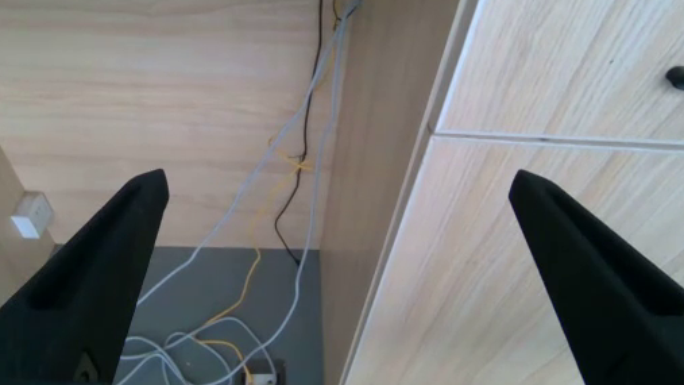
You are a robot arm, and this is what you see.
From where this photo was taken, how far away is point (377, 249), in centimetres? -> 56cm.
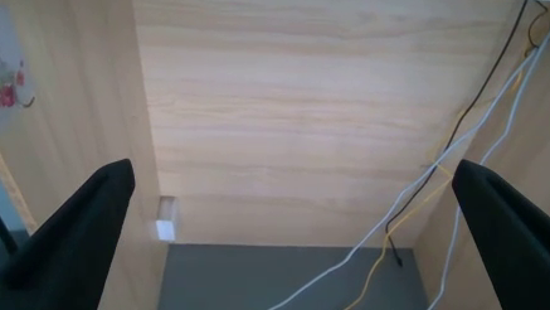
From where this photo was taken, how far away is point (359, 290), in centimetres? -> 120cm.
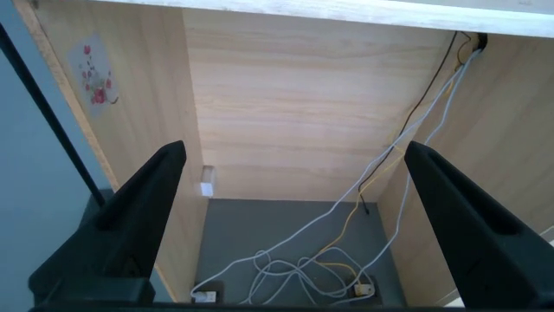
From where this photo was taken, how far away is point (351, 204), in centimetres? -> 131cm.
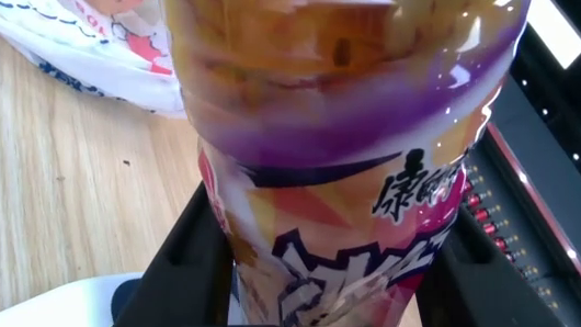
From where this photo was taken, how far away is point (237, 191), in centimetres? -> 7cm.
